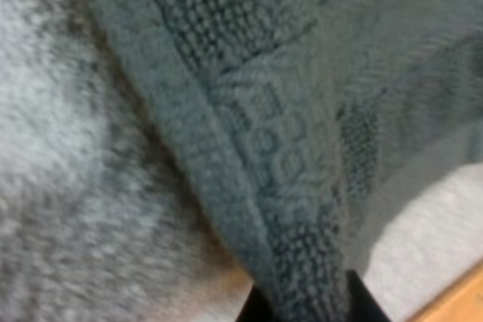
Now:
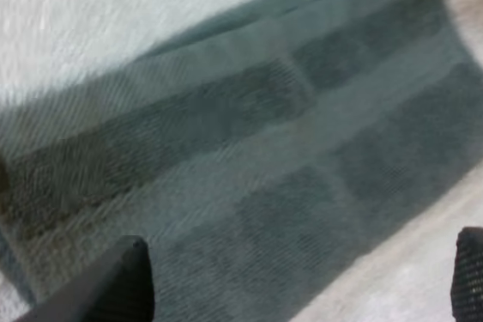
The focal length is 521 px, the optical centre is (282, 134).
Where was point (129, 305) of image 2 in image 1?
on the gripper
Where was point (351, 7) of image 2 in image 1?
out of view
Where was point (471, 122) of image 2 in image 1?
out of view
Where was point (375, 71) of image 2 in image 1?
out of view
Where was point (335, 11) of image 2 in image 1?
out of view
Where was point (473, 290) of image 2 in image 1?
on the gripper
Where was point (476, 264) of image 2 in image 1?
on the gripper
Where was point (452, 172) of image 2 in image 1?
out of view
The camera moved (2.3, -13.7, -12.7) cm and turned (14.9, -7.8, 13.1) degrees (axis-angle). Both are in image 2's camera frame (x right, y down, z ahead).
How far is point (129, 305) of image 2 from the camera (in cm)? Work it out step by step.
In image 1: it moves with the camera, so can't triangulate
Depth ≈ 8.8 cm
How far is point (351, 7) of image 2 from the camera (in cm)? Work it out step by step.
In image 1: out of view, so can't triangulate
Depth ≈ 30.5 cm
